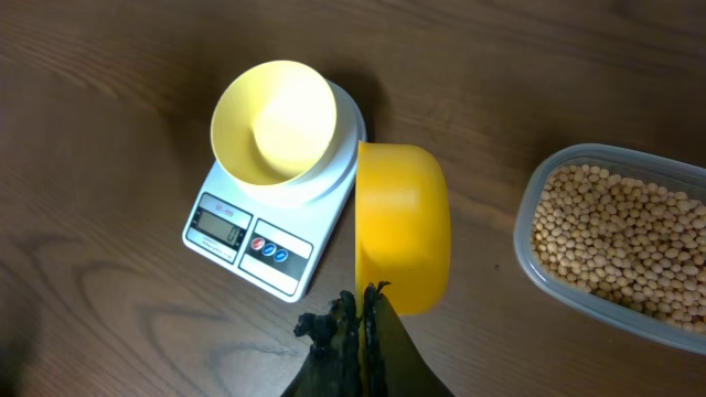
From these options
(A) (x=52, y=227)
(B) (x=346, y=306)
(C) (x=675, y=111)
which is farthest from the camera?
(A) (x=52, y=227)

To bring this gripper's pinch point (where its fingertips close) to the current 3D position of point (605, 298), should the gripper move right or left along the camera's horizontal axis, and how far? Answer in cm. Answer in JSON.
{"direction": "right", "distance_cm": 18.4}

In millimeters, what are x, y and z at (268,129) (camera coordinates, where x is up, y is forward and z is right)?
(68, 363, -82)

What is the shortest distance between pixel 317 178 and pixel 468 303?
18.0cm

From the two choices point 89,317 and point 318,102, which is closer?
point 318,102

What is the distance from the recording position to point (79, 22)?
0.53m

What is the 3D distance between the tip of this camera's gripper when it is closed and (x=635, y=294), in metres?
0.26

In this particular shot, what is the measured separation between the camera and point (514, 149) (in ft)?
1.13

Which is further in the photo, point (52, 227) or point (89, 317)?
point (52, 227)

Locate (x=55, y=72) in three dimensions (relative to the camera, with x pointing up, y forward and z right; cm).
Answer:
(18.1, 51.5, -42.7)

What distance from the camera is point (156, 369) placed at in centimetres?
37.5

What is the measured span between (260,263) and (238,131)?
132mm

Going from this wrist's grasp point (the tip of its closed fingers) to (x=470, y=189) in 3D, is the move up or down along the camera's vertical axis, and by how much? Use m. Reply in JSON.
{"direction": "up", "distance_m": 0.042}

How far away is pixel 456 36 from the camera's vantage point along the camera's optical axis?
0.39 m

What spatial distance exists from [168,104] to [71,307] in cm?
26.8

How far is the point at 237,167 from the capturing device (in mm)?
328

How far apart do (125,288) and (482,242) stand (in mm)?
392

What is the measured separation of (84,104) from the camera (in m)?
0.49

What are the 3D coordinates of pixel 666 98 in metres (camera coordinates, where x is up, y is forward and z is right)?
(0.090, 0.325, 0.290)

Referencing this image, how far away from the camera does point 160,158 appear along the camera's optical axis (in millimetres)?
437

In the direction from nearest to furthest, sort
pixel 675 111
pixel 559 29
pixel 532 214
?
pixel 532 214
pixel 675 111
pixel 559 29

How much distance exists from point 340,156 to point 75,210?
0.36m

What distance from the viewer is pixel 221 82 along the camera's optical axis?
443 millimetres

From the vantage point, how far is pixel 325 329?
0.259ft

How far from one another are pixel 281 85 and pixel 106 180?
276 millimetres

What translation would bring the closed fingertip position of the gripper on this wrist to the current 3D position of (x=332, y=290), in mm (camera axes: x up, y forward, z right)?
(-57, 258, -17)
